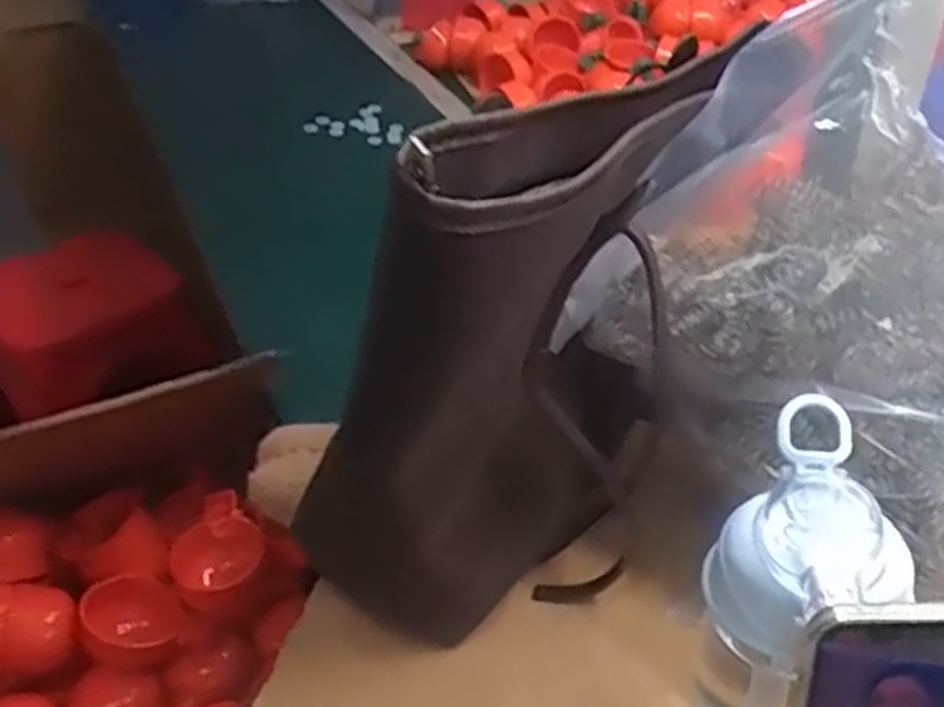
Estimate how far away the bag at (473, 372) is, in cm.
46.6
